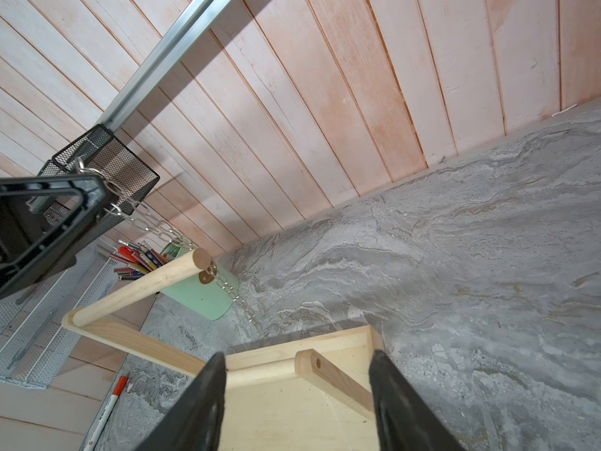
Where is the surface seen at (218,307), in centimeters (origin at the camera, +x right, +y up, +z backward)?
(-17.9, -16.5, -54.7)

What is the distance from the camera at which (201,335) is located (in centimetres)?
56.4

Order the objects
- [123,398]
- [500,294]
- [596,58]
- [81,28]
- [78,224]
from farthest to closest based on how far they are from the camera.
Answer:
1. [123,398]
2. [81,28]
3. [596,58]
4. [500,294]
5. [78,224]

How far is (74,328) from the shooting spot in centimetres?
30.1

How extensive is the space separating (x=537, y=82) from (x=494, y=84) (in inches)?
2.03

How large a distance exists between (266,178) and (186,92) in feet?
0.675

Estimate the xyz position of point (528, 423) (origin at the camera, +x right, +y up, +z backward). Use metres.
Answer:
(0.193, -0.156, -0.216)

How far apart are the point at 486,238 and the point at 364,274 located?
0.167 meters

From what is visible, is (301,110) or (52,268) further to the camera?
(301,110)

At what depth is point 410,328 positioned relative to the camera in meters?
0.313

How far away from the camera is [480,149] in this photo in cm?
40.4

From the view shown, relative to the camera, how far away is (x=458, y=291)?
30.4 centimetres

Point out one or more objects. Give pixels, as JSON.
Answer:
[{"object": "necklace", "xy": [157, 230]}]

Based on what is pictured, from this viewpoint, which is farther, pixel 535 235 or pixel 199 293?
pixel 199 293

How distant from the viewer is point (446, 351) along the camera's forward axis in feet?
0.913

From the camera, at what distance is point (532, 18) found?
303mm

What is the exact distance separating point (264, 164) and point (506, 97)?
1.347 feet

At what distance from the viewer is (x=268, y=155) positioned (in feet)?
1.663
